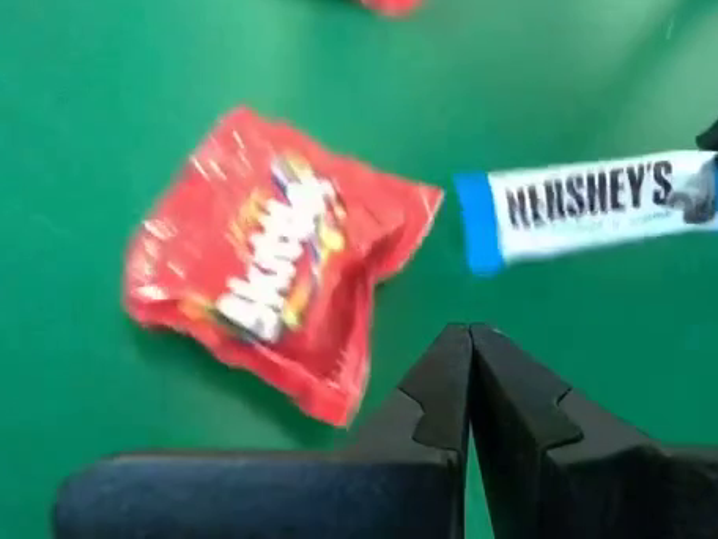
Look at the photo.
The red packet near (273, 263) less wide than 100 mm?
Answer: yes
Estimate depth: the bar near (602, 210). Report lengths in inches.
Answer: 6.2 in
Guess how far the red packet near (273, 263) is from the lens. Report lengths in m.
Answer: 0.137 m
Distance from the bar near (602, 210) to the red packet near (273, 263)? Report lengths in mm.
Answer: 100 mm
